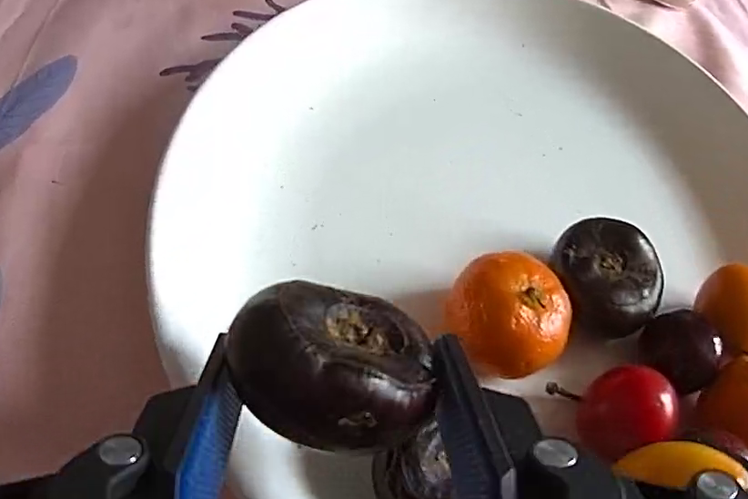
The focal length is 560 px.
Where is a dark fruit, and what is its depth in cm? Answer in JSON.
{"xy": [332, 367], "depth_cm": 9.5}
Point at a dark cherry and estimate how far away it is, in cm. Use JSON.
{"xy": [681, 342], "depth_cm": 14.6}
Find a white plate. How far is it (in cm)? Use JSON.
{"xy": [398, 128], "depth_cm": 21.9}
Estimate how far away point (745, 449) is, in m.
0.11
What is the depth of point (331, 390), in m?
0.09
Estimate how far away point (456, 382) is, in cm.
10.0
